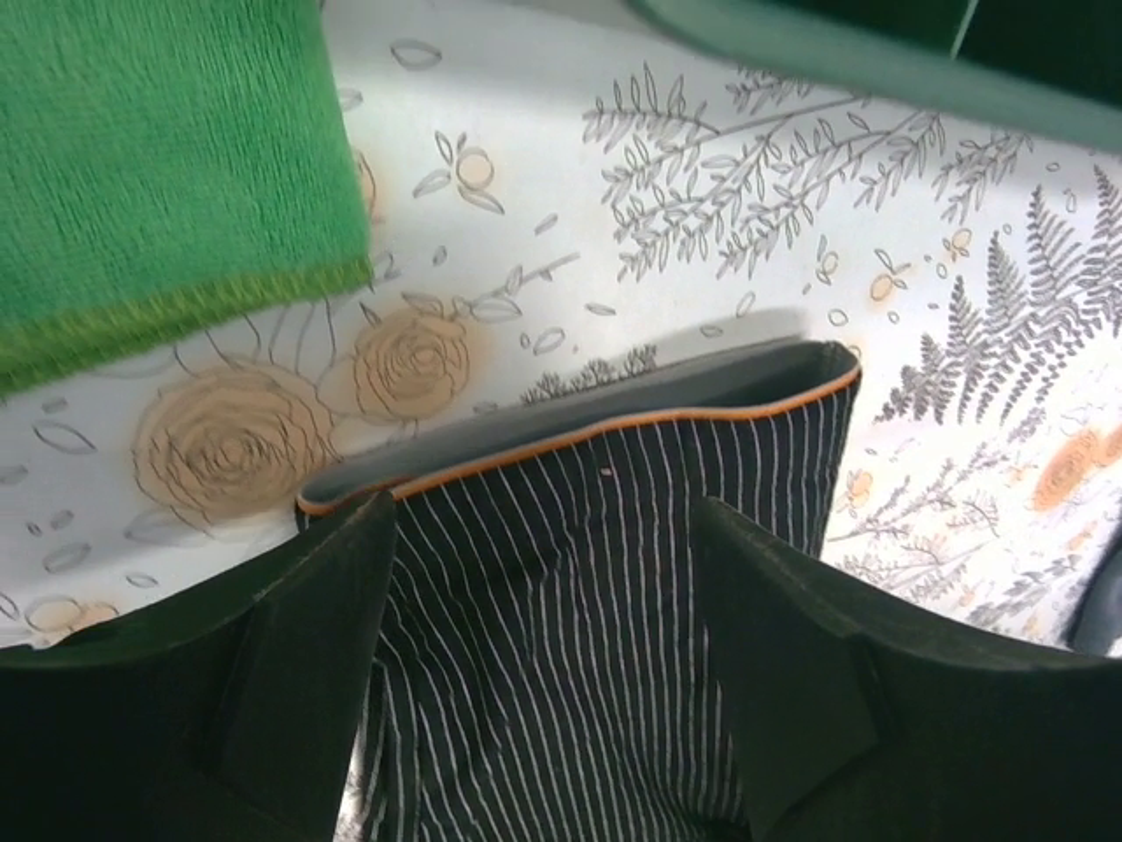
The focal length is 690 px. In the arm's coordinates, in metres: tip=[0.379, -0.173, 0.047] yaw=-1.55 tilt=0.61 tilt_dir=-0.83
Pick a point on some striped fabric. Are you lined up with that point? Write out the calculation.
Striped fabric: pixel (544, 706)
Going straight down, the gripper lands at: (498, 462)
Offset right in the image ≈ 0.013 m
Offset up in the image ≈ -0.095 m
Image right, in the arm's axes = (cos(yaw), sin(yaw)) = (cos(-1.55), sin(-1.55)) = (0.021, -1.000)
Image up, in the arm's axes = (-sin(yaw), cos(yaw)) = (1.000, 0.021)
Move = offset right · image right + offset up · image up = 0.013 · (0.021, -1.000) + (-0.095) · (1.000, 0.021) = (-0.095, -0.015) m
New position = tip + move = (0.379, -0.173) + (-0.095, -0.015) = (0.284, -0.188) m
Distance to move = √((-0.095)² + (-0.015)²) = 0.096 m
Lined up (within 0.02 m)? 0.096 ≥ 0.02, so no
